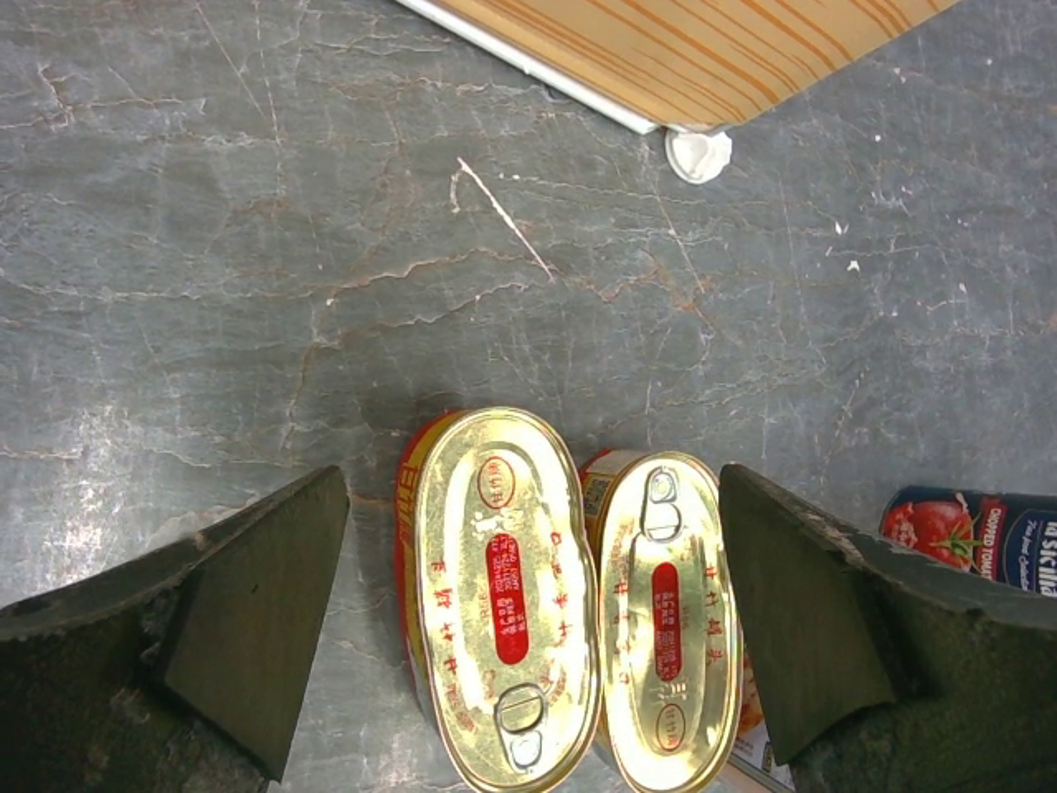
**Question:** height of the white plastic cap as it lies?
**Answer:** 1.6 centimeters.

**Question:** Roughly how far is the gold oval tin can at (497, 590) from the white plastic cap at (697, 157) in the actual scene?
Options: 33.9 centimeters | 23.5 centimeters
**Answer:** 23.5 centimeters

